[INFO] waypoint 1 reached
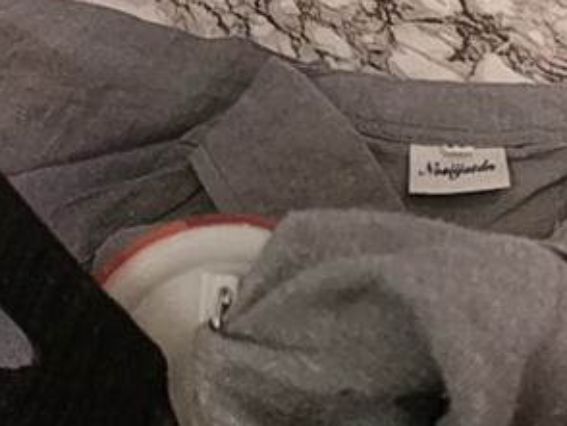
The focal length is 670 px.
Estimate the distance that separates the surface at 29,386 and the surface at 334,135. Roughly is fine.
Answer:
About 15 cm.
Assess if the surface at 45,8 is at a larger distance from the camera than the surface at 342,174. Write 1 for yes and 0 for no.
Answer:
1
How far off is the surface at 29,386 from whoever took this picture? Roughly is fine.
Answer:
About 7 cm.
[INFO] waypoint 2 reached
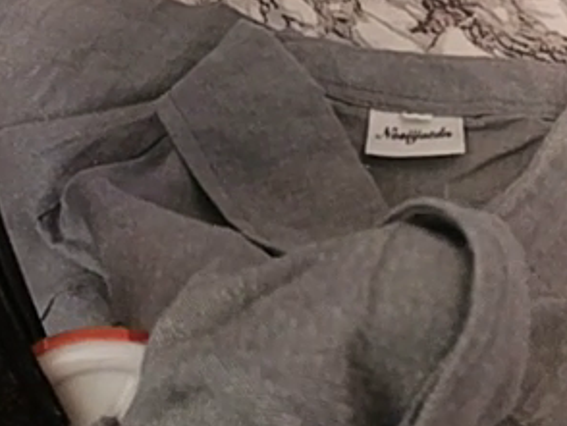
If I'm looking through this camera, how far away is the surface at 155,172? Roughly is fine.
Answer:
About 22 cm.
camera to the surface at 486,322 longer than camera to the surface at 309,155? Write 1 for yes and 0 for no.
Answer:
0
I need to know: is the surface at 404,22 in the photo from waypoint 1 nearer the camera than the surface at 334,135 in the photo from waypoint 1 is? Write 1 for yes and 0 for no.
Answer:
0
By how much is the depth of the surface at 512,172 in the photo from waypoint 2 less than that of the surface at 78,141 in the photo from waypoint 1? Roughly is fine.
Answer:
3 cm.
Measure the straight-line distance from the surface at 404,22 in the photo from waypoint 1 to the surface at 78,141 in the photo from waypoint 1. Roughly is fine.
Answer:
About 14 cm.
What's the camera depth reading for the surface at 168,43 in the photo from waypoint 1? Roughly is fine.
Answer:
About 26 cm.
